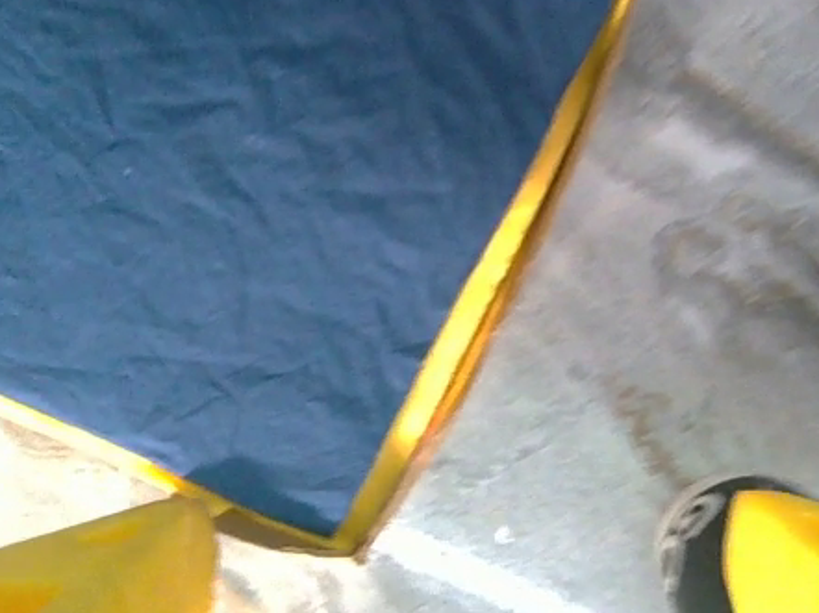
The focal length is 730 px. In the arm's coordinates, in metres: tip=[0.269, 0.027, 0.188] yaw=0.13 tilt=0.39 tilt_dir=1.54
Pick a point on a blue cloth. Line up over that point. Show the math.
Blue cloth: pixel (189, 132)
Where the gripper would land: (441, 353)
Offset right in the image ~ -0.071 m
Offset up in the image ~ 0.065 m
Image right, in the arm's axes = (cos(yaw), sin(yaw)) = (cos(0.13), sin(0.13)) = (0.992, 0.130)
Image up, in the arm's axes = (-sin(yaw), cos(yaw)) = (-0.130, 0.992)
Move = offset right * image right + offset up * image up = -0.071 * (0.992, 0.130) + 0.065 * (-0.130, 0.992) = (-0.079, 0.055) m
Goal = tip + move = (0.269, 0.027) + (-0.079, 0.055) = (0.190, 0.082) m
Distance to move = sqrt((-0.079)**2 + 0.055**2) = 0.096 m
Lined up to begin with (within 0.02 m)? 0.096 >= 0.02, so no
